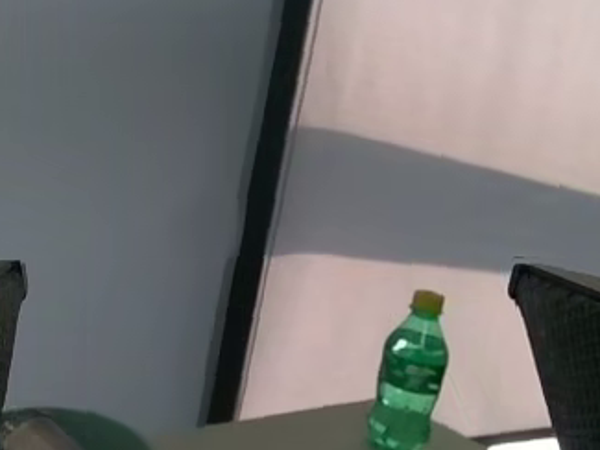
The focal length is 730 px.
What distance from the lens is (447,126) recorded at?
3.727 ft

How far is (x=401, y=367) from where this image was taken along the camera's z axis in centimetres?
72.2

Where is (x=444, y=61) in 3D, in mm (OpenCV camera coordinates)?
(203, -234, 1087)

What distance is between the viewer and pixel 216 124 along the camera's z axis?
90.9cm

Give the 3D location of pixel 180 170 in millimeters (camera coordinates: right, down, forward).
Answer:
(-147, -66, 887)

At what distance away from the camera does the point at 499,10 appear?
1.121 metres

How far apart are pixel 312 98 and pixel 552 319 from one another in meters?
0.880

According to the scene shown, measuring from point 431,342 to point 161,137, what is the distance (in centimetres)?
38.3

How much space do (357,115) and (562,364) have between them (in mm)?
936

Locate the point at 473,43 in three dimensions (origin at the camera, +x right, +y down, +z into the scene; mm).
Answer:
(250, -266, 1112)

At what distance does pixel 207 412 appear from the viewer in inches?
40.23

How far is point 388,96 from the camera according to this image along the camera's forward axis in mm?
1042

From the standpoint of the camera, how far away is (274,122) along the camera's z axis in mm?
954

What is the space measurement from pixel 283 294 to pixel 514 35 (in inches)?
20.83

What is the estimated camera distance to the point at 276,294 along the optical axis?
104.2cm

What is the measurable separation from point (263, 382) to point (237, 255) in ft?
0.679

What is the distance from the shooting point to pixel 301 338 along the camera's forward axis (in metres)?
1.099
